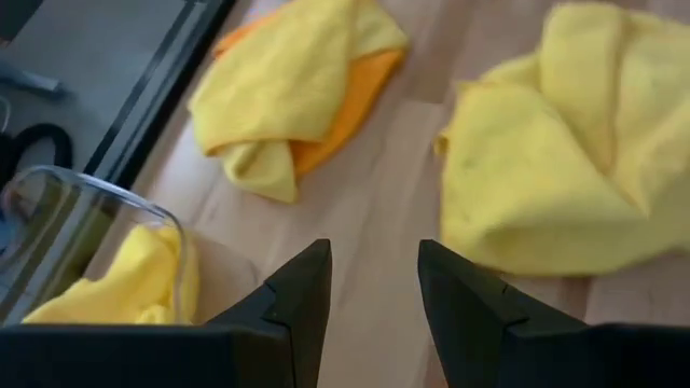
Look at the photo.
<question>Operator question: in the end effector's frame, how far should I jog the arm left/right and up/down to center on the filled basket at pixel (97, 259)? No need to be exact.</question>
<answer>Shift 25 cm left and 12 cm down.</answer>
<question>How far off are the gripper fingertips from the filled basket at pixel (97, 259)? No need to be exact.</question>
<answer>My estimate: 34 cm.</answer>
